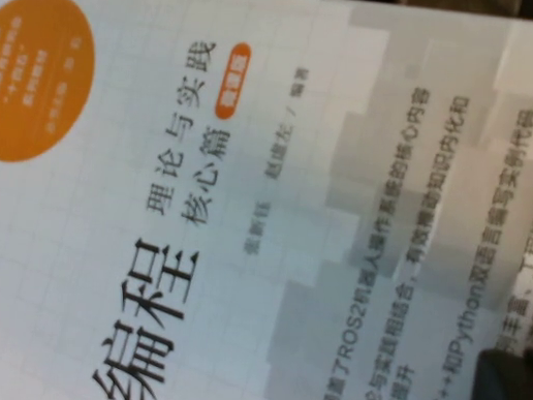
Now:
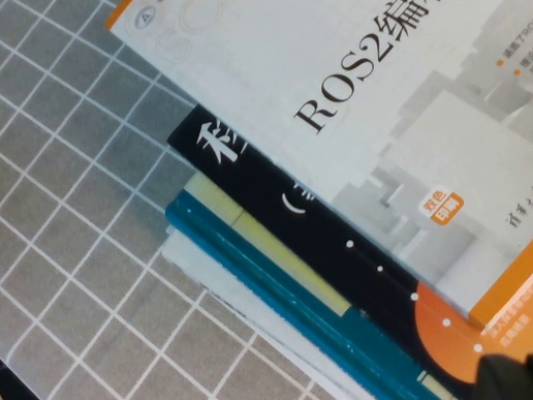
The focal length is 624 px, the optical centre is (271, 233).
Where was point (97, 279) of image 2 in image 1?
out of view
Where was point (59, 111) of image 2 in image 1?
out of view
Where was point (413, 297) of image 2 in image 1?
out of view
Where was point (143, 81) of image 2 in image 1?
out of view
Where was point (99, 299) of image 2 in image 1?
out of view
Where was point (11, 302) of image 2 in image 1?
out of view
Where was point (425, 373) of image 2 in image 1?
out of view
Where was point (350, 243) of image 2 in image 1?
out of view
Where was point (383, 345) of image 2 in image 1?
out of view
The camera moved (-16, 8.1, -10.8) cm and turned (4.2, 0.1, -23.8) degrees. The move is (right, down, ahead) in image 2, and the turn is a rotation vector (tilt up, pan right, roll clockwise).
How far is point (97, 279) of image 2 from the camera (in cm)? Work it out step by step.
In image 1: out of view, so can't triangulate
Depth ~ 44.8 cm
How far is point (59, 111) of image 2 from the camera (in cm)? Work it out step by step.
In image 1: out of view, so can't triangulate
Depth ~ 49.9 cm
